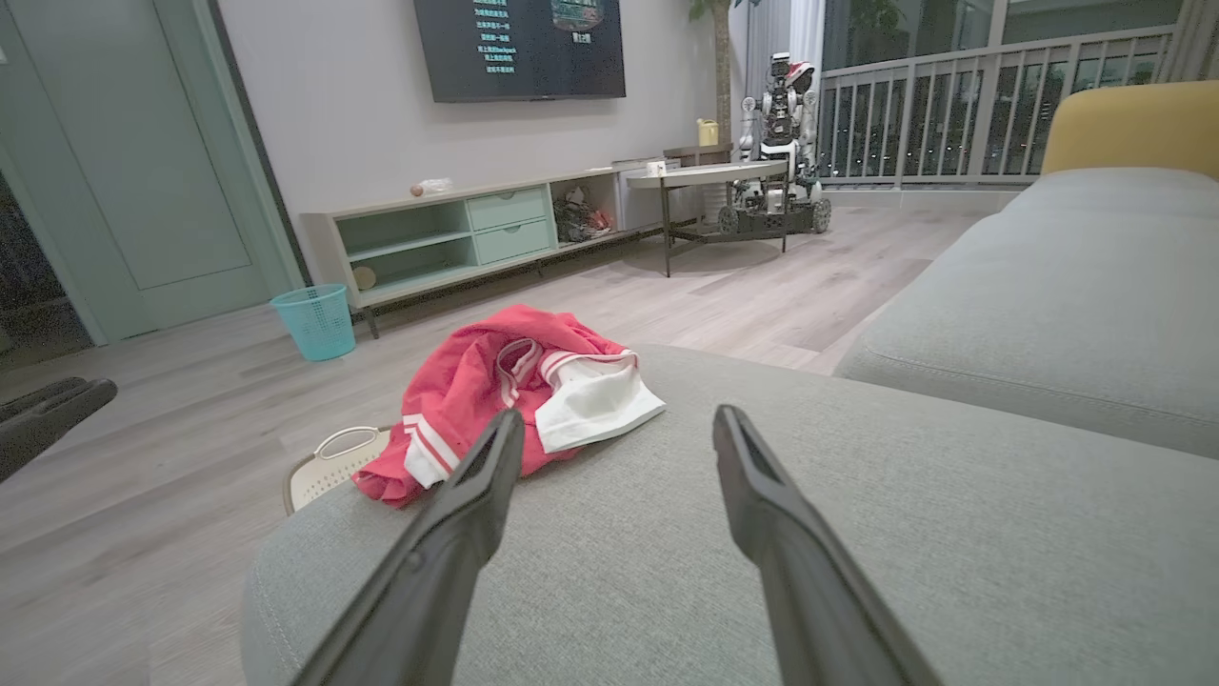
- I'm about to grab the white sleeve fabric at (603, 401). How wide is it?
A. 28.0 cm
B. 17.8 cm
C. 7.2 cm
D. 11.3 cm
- C. 7.2 cm
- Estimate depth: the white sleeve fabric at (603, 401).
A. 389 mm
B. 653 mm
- A. 389 mm
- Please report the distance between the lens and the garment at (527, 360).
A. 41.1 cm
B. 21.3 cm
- A. 41.1 cm
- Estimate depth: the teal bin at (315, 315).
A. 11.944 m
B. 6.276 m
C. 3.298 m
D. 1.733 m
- D. 1.733 m
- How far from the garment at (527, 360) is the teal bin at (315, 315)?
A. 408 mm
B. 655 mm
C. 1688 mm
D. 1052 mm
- C. 1688 mm
